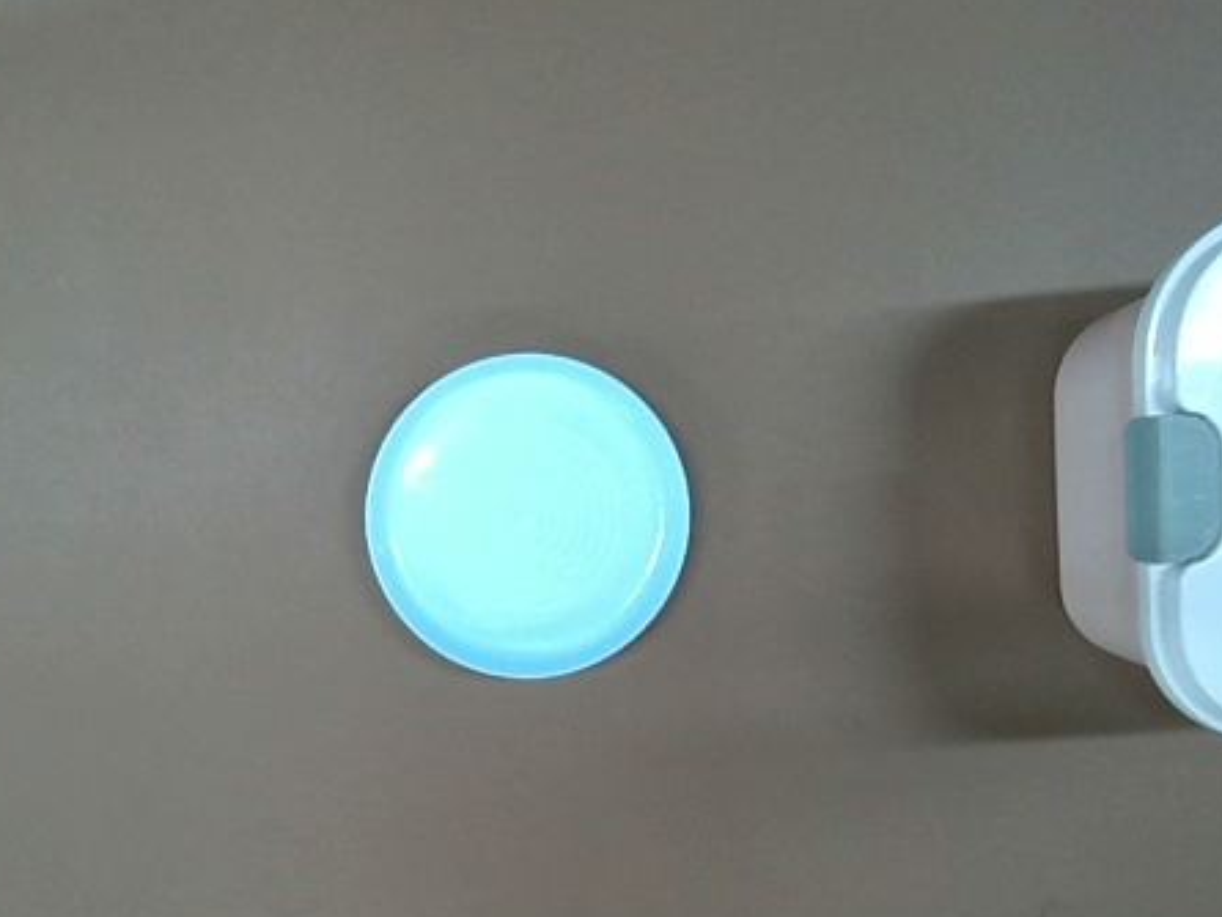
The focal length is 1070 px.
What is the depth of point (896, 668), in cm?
63.2
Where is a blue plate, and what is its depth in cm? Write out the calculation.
Position in the image: (525, 509)
Opposite edges: (366, 516), (687, 516)
Apparent span = 687 − 366 = 321 px
Physical span ≈ 18.5 cm
Distance = focal length × physical span / apparent span = 1070 × 18.5 / 321 = 61.7 cm
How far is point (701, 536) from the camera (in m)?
0.63
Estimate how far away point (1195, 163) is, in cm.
59.8
